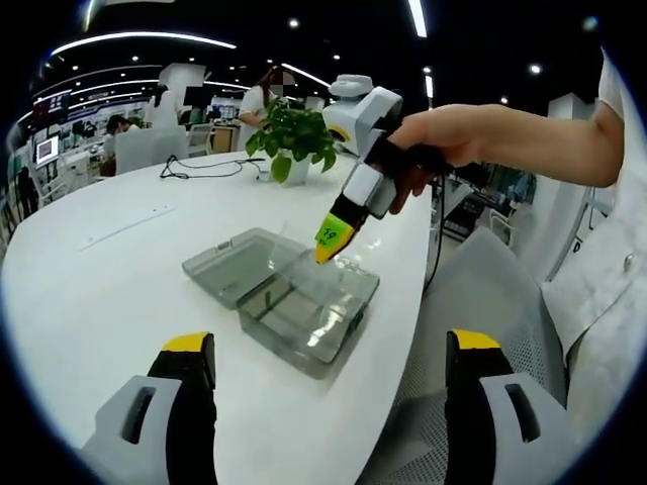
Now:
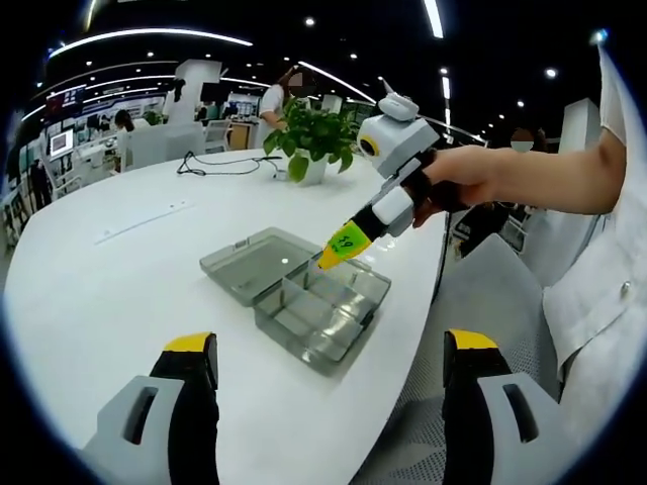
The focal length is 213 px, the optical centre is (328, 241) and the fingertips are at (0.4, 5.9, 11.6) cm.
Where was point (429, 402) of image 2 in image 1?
[426, 400]
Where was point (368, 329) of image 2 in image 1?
[358, 329]
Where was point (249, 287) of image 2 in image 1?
[232, 289]
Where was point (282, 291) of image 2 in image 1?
[267, 292]
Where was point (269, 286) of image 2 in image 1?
[253, 288]
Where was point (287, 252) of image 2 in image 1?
[272, 252]
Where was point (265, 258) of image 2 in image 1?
[249, 259]
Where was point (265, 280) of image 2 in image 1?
[249, 282]
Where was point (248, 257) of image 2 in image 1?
[231, 259]
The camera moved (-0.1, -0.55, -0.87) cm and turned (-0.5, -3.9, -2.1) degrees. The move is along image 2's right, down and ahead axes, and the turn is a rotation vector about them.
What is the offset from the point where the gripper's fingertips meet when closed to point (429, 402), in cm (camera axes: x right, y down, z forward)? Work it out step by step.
Same point in image 1: (426, 400)
Lens distortion: too large to triangulate
Estimated depth ≈ 16.8 cm
Right of the camera ≈ 11.4 cm
Down from the camera ≈ 18.2 cm
Offset = (right, down, depth) − fingertips = (11.4, 18.2, 16.8) − (0.4, 5.9, 11.6) = (11.0, 12.3, 5.2) cm
Is that point where the fingertips would close? no
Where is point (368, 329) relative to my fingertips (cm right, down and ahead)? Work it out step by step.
Same point in image 1: (358, 329)
Lens distortion: small
Without the rotation = (358, 329) rotated by (0.5, 3.9, 2.1) degrees = (370, 329)
Disparity in x = 370 − 368 = 2 px, too small to triangulate
Estimated depth ≈ 26.9 cm
Right of the camera ≈ 5.5 cm
Down from the camera ≈ 12.0 cm
Offset = (right, down, depth) − fingertips = (5.5, 12.0, 26.9) − (0.4, 5.9, 11.6) = (5.1, 6.1, 15.3) cm
Is that point where the fingertips would close? no
